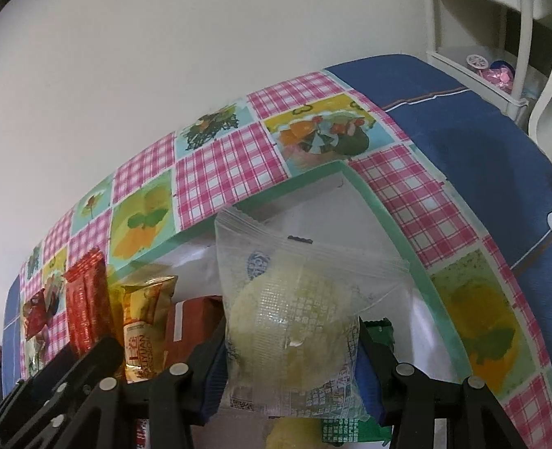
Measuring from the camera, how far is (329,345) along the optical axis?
8.4cm

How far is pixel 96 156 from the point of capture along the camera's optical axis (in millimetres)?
341

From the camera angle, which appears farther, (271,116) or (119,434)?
(271,116)

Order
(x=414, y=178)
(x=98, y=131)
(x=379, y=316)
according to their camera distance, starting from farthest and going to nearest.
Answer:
1. (x=98, y=131)
2. (x=414, y=178)
3. (x=379, y=316)

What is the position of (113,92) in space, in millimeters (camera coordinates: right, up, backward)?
(-245, 208, -284)

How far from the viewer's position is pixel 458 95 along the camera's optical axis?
0.826ft

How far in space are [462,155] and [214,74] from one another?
34.3 cm

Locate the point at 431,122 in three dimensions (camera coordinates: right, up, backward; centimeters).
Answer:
(17.6, 12.4, -23.4)

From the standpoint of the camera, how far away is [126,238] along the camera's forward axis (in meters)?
0.275

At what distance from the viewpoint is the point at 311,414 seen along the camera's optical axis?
8.4cm

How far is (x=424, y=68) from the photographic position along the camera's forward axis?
0.309m

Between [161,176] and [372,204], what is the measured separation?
0.870ft

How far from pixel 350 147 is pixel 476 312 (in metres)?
0.189

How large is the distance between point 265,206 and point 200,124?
214 millimetres

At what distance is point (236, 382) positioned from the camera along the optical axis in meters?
0.088

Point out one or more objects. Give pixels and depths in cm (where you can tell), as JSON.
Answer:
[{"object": "gold packet", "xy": [143, 326], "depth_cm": 16.1}, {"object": "blue table", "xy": [447, 105], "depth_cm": 24.5}, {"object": "red-brown packet", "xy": [192, 326], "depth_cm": 15.3}, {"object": "clear packet", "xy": [284, 318]}]

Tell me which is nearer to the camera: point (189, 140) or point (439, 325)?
point (439, 325)

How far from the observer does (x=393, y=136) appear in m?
0.234
